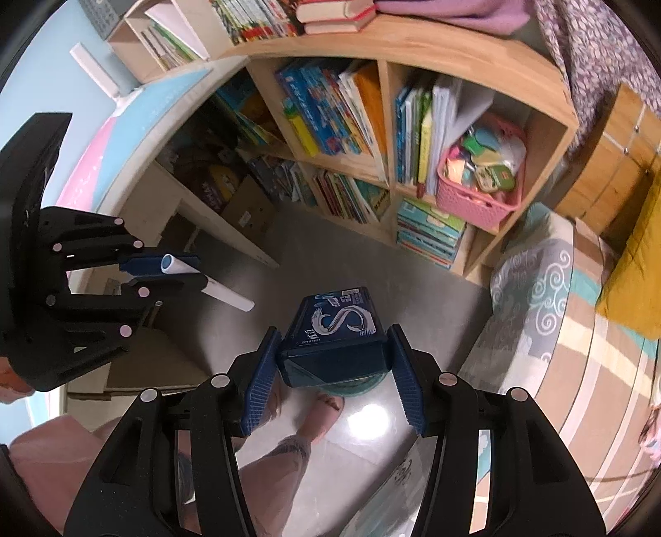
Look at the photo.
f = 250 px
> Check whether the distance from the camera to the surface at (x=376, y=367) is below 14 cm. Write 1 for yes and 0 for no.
1
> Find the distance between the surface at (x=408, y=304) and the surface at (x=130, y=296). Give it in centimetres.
86.5
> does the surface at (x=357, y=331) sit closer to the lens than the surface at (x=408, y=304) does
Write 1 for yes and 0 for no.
1
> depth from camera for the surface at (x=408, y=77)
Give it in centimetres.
35.8
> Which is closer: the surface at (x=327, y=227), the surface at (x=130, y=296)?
surface at (x=130, y=296)
